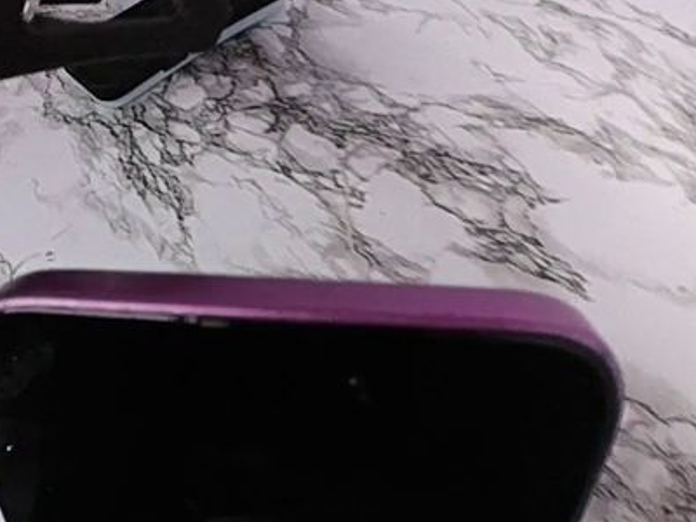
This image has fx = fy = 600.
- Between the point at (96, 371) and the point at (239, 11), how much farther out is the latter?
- 12.1 inches
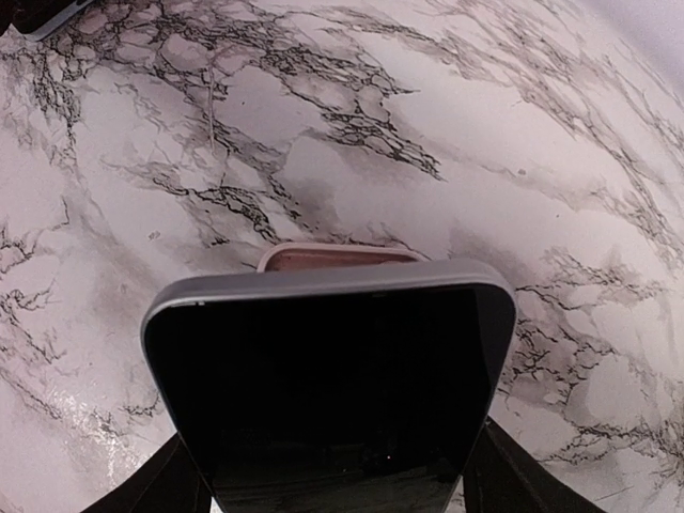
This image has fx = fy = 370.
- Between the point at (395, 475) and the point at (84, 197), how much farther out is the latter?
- 2.9 inches
